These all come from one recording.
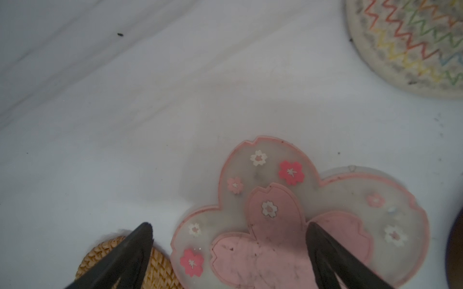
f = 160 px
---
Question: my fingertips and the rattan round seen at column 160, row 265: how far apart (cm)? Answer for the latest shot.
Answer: roughly 7.0 centimeters

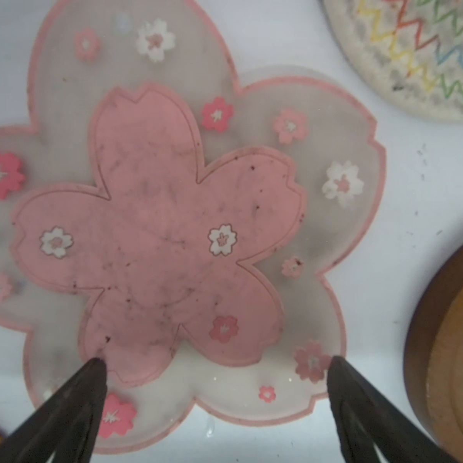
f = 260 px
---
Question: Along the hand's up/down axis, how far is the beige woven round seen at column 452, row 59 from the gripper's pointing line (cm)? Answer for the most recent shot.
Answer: Target offset 9.5 centimeters up.

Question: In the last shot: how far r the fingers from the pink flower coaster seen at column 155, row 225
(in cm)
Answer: That's about 5.5 centimeters.

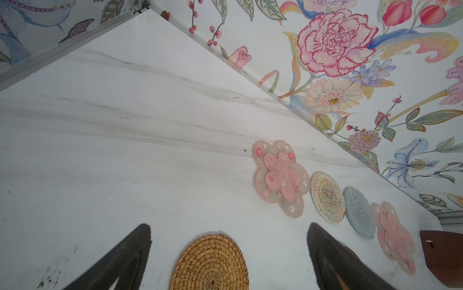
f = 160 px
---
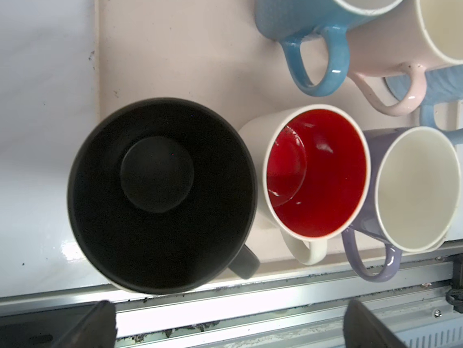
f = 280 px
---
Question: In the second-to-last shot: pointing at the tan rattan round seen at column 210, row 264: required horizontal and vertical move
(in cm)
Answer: That's 2.4 centimeters to the left and 14.6 centimeters down.

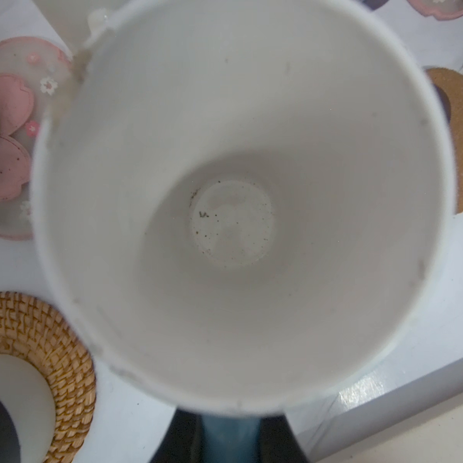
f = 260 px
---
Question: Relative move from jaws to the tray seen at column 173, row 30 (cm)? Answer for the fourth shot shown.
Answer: Head 4.3 centimeters to the left, 7.7 centimeters up and 18.3 centimeters forward.

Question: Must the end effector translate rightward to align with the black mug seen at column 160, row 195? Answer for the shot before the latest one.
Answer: No.

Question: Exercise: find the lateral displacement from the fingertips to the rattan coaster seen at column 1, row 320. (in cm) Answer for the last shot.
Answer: Looks like 12.9 centimeters to the left.

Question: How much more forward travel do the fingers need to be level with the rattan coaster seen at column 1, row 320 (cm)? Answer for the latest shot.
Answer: Roughly 5.1 centimeters ahead of the tips.

